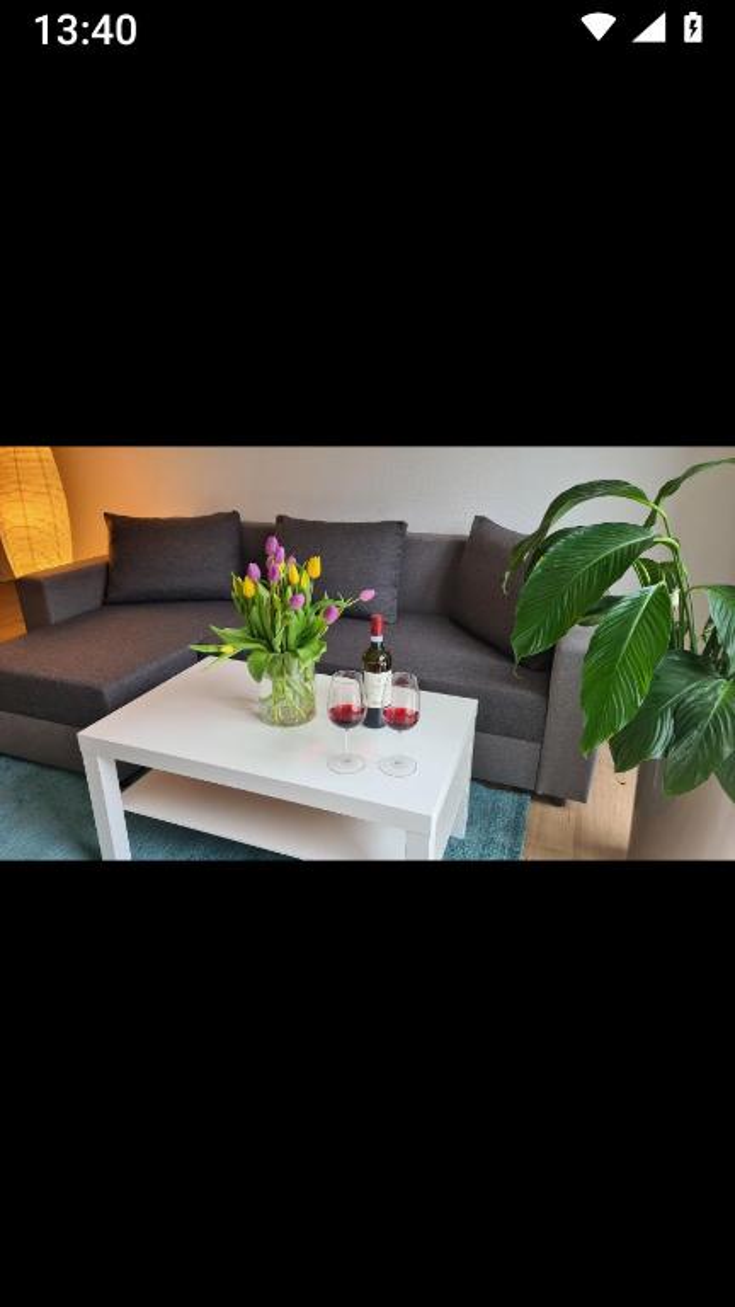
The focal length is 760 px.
the wine glass at (346,717) physical width (m) = 0.08
object length the wine glass at (346,717) (m) = 0.23
width (the wine bottle) (m) = 0.06
length estimate for the white coffee table (m) = 0.93
